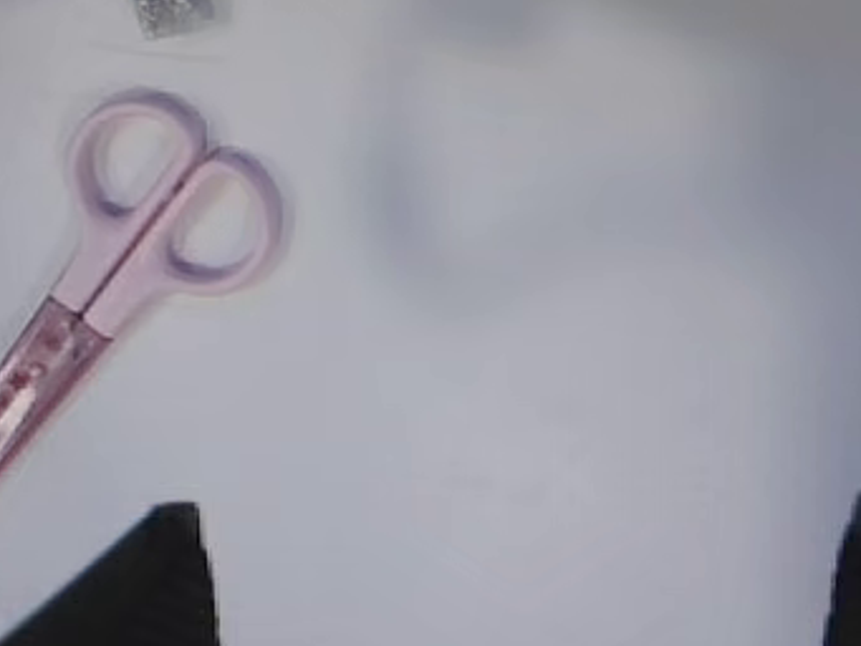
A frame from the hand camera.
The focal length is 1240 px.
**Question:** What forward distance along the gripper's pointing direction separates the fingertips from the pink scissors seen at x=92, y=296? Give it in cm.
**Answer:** 17.3 cm

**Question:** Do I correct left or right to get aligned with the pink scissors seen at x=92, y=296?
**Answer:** left

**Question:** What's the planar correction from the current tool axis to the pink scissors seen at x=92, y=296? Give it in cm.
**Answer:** 9.9 cm left; 5.6 cm down

